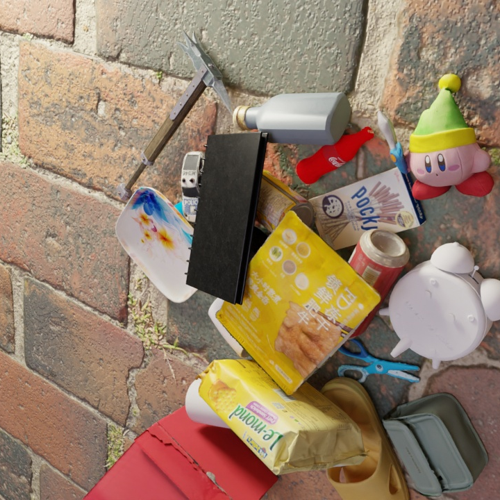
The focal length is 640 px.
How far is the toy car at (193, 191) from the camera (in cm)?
100.6
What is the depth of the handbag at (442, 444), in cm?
88.5
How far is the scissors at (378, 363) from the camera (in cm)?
92.9
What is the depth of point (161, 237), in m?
1.072
